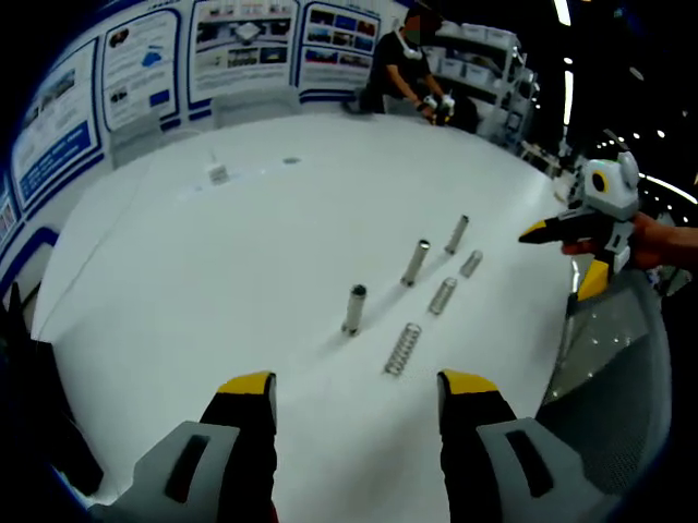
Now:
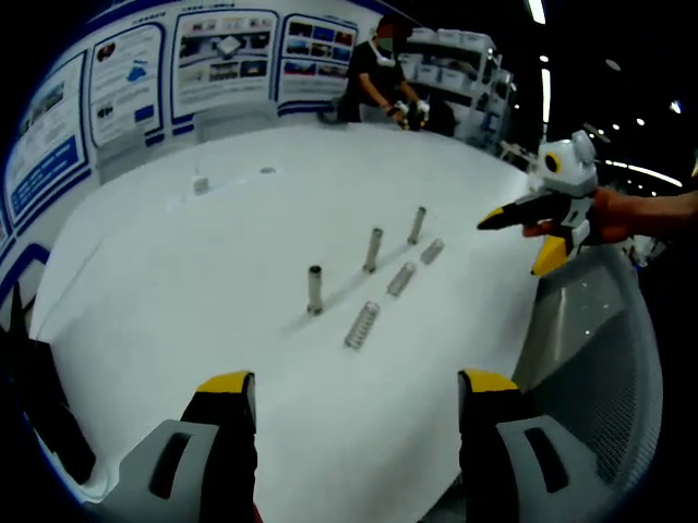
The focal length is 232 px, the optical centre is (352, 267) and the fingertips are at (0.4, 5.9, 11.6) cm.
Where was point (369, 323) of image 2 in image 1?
[410, 347]
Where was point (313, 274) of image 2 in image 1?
[356, 295]
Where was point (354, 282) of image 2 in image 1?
[392, 297]
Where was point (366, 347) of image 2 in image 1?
[407, 373]
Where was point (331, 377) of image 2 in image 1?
[369, 408]
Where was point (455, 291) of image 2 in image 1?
[495, 310]
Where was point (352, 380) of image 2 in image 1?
[392, 411]
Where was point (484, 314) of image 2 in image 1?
[522, 336]
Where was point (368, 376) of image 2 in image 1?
[408, 406]
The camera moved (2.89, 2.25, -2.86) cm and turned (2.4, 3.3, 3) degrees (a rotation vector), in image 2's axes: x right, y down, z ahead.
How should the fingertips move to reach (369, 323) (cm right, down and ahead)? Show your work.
Same point in image 1: (410, 347)
Lens distortion: too large to triangulate
Depth by eye ~ 22.5 cm
Right of the camera ~ 1.7 cm
Down from the camera ~ 5.6 cm
From the fingertips = (right, down, depth) - fingertips = (1.7, 5.6, 22.5) - (0.4, 5.9, 11.6) = (1.3, -0.3, 10.9) cm
Between the fingers? no
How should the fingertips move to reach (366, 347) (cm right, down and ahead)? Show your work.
Same point in image 1: (407, 373)
Lens distortion: too large to triangulate
Depth by eye ~ 21.0 cm
Right of the camera ~ 1.3 cm
Down from the camera ~ 7.6 cm
From the fingertips = (right, down, depth) - fingertips = (1.3, 7.6, 21.0) - (0.4, 5.9, 11.6) = (0.9, 1.7, 9.4) cm
Between the fingers? no
